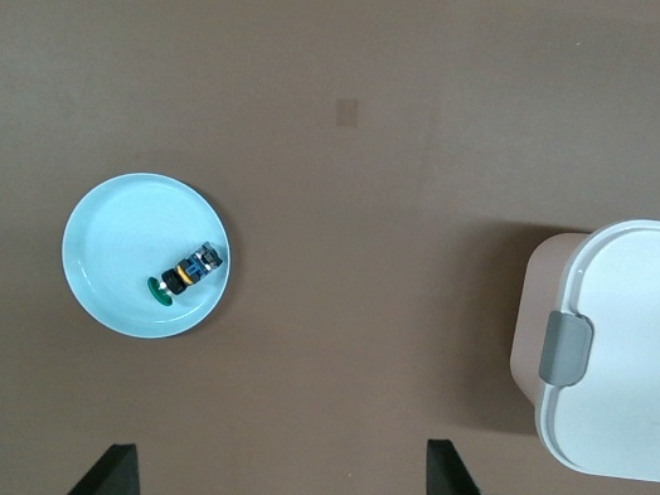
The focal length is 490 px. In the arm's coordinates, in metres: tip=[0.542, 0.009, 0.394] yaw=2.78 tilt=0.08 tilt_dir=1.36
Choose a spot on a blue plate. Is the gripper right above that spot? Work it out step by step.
Blue plate: at (140, 222)
Spot straight below the gripper: (303, 259)
Gap right in the picture ≈ -0.181 m
Gap up in the picture ≈ 0.047 m
Picture right, in the arm's axes = (cos(yaw), sin(yaw)) = (cos(2.78), sin(2.78)) = (-0.935, 0.354)
Picture up, in the arm's axes = (-sin(yaw), cos(yaw)) = (-0.354, -0.935)
Move = gap right · picture right + gap up · picture up = -0.181 · (-0.935, 0.354) + 0.047 · (-0.354, -0.935) = (0.153, -0.108) m
New position = tip + move = (0.542, 0.009) + (0.153, -0.108) = (0.695, -0.099) m
Distance to move = √(0.153² + (-0.108)²) = 0.187 m
Lined up (within 0.02 m)? 0.187 ≥ 0.02, so no
